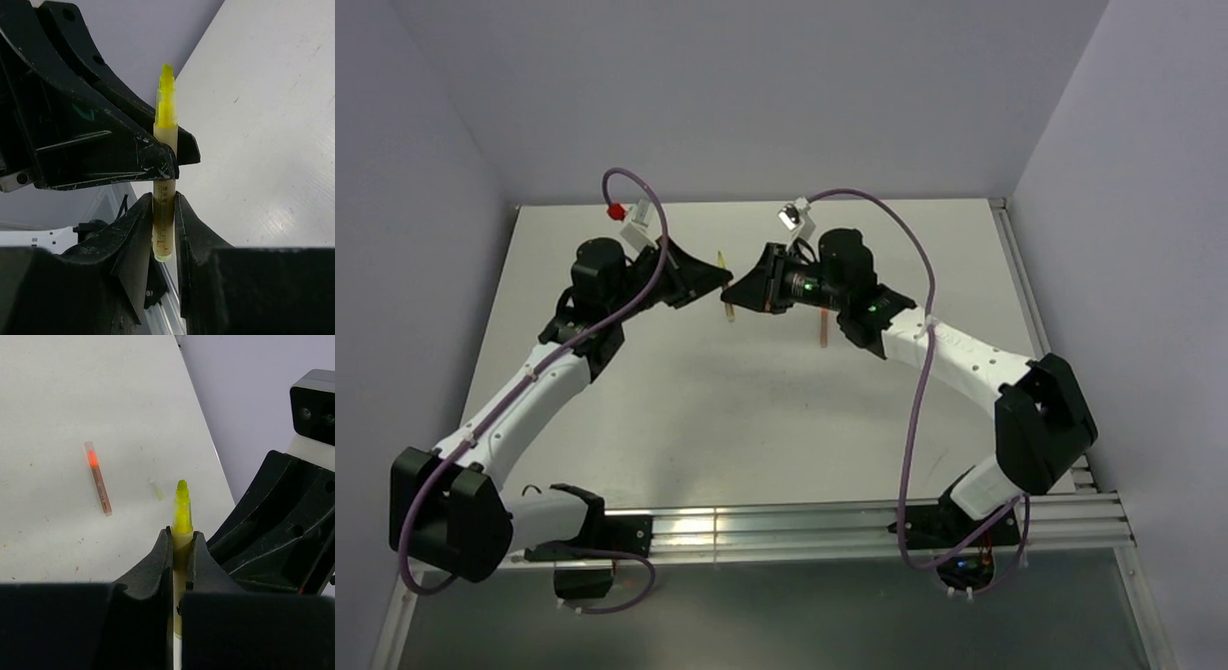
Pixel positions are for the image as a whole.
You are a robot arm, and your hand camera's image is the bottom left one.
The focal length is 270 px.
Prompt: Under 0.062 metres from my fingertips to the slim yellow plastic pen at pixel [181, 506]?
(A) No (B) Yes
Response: (B)

